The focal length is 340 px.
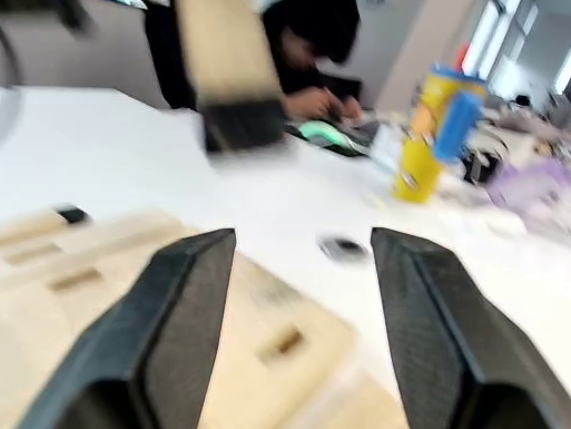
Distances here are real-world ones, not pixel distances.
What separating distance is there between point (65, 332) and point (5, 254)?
0.311ft

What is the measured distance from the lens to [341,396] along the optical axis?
182 millimetres

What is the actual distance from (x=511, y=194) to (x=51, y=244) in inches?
25.28

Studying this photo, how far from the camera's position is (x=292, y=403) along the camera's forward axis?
6.60 inches

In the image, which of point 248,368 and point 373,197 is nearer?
point 248,368

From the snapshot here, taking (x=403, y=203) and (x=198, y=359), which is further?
(x=403, y=203)

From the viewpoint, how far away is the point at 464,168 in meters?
0.778

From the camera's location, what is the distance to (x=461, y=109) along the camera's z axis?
44.6 cm

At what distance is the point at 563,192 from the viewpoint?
0.540 metres

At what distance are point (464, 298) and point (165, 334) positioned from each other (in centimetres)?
5.4

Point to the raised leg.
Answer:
(215, 32)

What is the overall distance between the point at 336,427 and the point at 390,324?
0.113 m

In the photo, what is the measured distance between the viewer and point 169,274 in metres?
0.068

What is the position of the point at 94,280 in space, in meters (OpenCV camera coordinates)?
(-0.121, 0.042, 0.215)

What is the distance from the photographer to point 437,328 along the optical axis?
5.9 cm

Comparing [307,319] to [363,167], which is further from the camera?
[363,167]

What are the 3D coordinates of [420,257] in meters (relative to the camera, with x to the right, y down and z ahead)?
(0.029, 0.009, 0.071)

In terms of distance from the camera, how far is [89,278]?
0.216 meters
